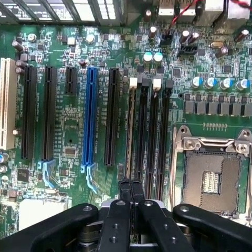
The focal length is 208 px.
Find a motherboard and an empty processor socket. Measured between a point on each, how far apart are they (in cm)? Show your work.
Motherboard: at (72, 136), depth ≈ 20.1 cm
Empty processor socket: at (210, 179), depth ≈ 19.0 cm
Difference in the image plane ≈ 13.6 cm
Depth difference = 20.1 − 19.0 = 1.1 cm
Distance = √(difference in the image plane² + depth difference²) = √(13.6² + 1.1²) = 13.6 cm
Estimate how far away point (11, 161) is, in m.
0.207
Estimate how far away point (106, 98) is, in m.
0.197
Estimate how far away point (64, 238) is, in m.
0.090
